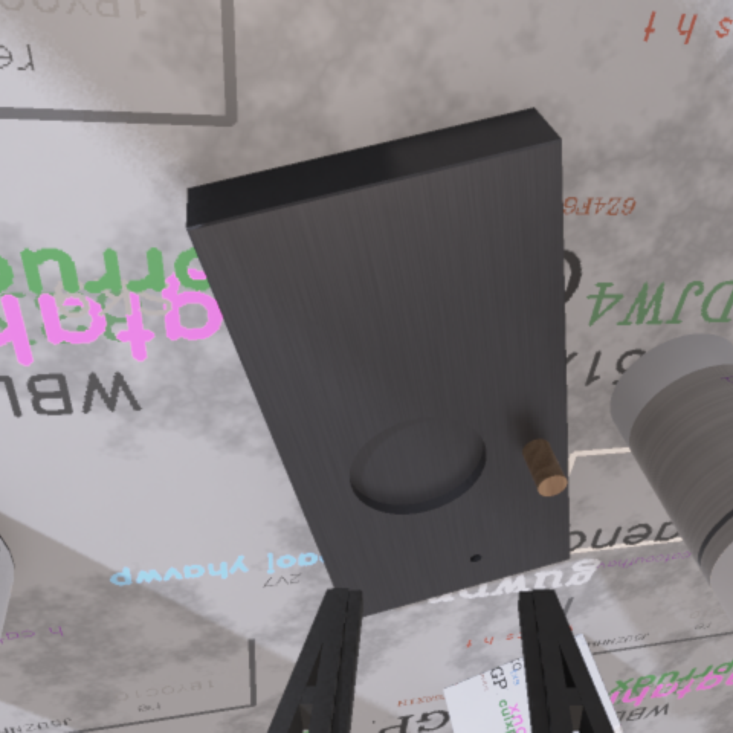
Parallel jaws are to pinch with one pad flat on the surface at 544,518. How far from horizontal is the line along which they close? 90 deg
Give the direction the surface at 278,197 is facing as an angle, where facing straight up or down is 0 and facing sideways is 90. 89 deg
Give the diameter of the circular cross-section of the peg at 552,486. 0.3 in
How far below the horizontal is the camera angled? 49 deg
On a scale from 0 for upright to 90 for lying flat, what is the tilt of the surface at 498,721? 0 deg
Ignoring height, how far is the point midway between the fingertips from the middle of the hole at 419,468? 1.9 in
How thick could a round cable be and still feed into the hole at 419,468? 1.6 in
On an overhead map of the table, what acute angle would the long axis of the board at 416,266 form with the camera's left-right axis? 79 deg
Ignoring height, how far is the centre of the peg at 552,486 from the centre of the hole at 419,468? 1.4 in
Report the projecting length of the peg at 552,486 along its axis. 0.6 in
